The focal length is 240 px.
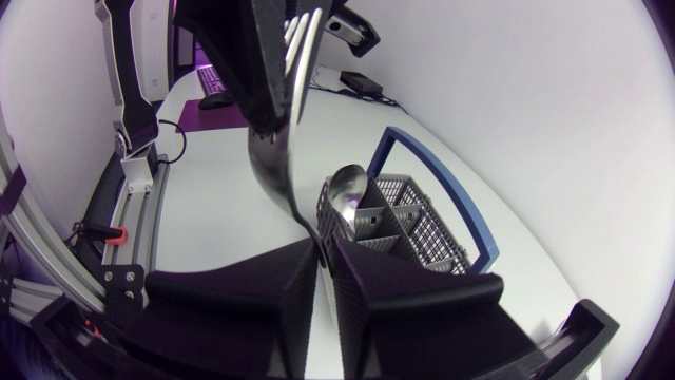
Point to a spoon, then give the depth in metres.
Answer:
(343, 190), 0.240 metres

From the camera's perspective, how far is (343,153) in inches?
24.57

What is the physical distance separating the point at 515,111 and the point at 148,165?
91.7cm

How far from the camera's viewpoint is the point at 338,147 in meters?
0.65

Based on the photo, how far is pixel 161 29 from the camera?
1.75m

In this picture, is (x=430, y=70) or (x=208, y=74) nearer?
(x=430, y=70)

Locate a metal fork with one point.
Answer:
(276,148)

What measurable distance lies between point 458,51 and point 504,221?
59.8 cm

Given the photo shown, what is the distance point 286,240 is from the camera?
15.02 inches

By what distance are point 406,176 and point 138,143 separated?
0.45 m

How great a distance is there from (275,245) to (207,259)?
113 mm

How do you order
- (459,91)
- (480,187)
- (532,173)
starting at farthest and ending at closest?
(459,91) → (480,187) → (532,173)

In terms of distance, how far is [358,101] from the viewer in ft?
3.23

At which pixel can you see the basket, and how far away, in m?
(406, 211), 0.342 m

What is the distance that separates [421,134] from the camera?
0.84 meters

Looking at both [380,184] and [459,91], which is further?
[459,91]

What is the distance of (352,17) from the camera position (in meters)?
0.12

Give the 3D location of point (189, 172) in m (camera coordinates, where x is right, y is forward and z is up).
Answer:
(-0.298, 0.456, 0.011)

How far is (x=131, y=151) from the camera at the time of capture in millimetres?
301

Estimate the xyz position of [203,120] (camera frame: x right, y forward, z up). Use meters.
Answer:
(-0.374, 0.636, 0.171)
